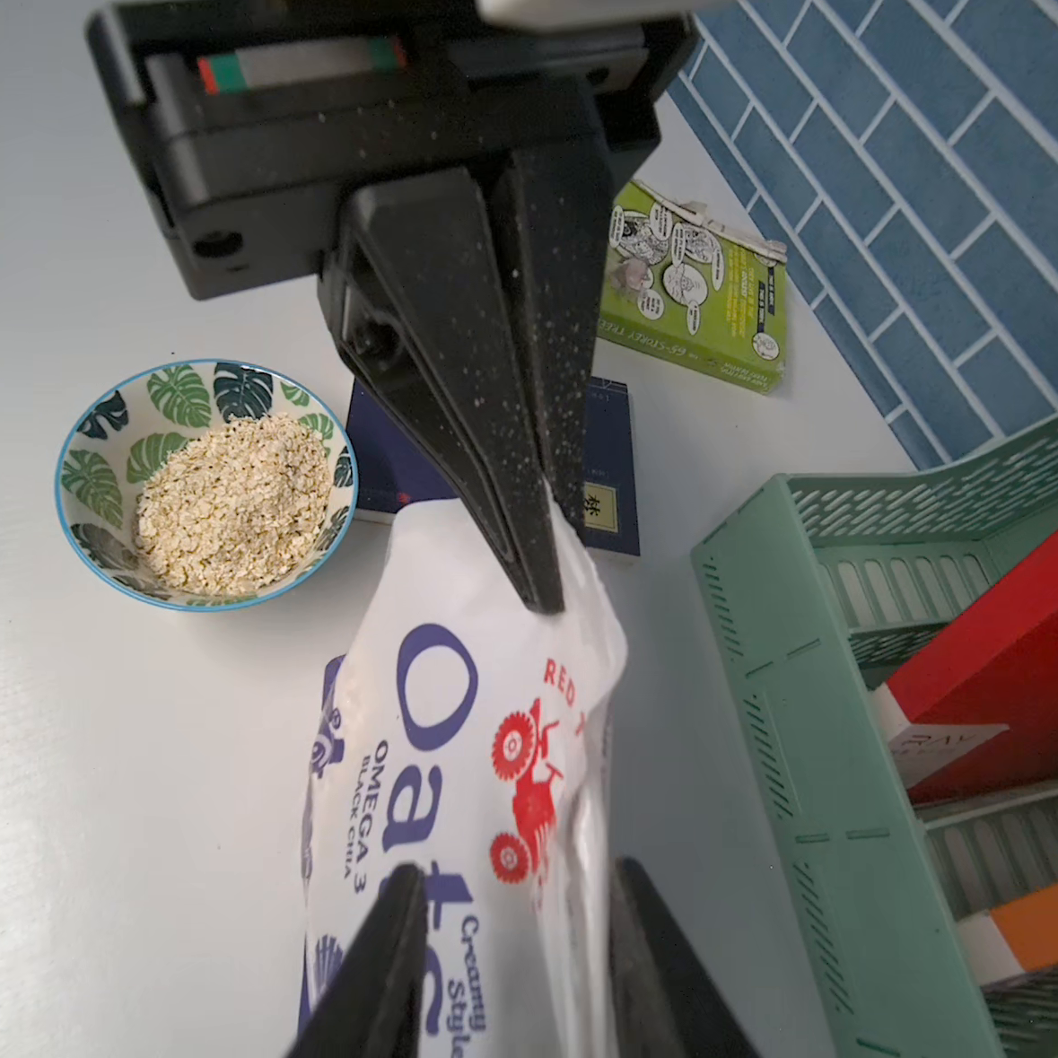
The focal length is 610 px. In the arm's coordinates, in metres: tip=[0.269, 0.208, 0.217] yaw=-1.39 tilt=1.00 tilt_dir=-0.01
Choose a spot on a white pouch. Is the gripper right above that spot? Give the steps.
White pouch: pixel (412, 756)
Going straight down, the gripper lands at: (495, 886)
Gap right in the picture ≈ -0.011 m
Gap up in the picture ≈ 0.023 m
Picture right, in the arm's axes = (cos(yaw), sin(yaw)) = (cos(-1.39), sin(-1.39)) = (0.180, -0.984)
Picture up, in the arm's axes = (-sin(yaw), cos(yaw)) = (0.984, 0.180)
Move = gap right · picture right + gap up · picture up = -0.011 · (0.180, -0.984) + 0.023 · (0.984, 0.180) = (0.021, 0.015) m
Target = tip + move = (0.269, 0.208) + (0.021, 0.015) = (0.290, 0.223) m
Distance to move = √(0.021² + 0.015²) = 0.026 m
Lined up (within 0.02 m)? 0.026 ≥ 0.02, so no
